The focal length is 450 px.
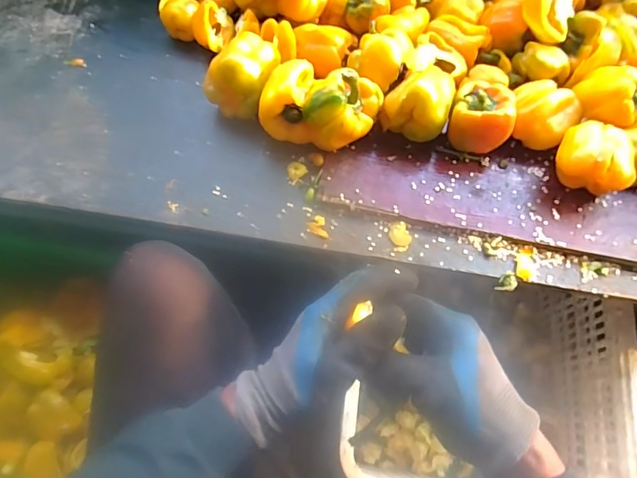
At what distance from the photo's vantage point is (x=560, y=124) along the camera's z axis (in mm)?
540

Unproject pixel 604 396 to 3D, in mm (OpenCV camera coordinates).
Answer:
(385, 212, 608)

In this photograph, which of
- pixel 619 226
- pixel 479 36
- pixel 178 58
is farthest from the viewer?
pixel 178 58

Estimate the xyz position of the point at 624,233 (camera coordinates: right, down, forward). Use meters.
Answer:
(0.353, -0.006, 0.522)

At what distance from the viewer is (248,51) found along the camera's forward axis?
555 millimetres

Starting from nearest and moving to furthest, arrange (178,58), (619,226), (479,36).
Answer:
(619,226), (479,36), (178,58)

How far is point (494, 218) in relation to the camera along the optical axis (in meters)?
0.535

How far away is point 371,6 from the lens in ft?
2.002

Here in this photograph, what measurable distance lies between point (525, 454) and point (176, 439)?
251 mm

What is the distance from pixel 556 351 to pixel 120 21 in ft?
2.852

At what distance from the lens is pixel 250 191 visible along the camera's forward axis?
558 millimetres

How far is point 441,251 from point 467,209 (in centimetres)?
6.2

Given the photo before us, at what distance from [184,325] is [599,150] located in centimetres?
47.1

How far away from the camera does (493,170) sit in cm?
56.3

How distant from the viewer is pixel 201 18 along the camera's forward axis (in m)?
0.619

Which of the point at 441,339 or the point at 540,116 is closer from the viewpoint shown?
the point at 441,339

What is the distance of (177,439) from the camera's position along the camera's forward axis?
348 mm

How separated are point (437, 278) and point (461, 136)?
1.164ft

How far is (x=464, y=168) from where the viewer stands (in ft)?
1.855

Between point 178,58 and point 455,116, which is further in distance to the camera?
point 178,58

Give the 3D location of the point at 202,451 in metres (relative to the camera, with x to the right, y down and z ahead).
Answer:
(-0.090, 0.165, 0.349)

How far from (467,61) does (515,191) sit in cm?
18.4

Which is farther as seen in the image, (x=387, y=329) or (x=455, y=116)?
(x=455, y=116)
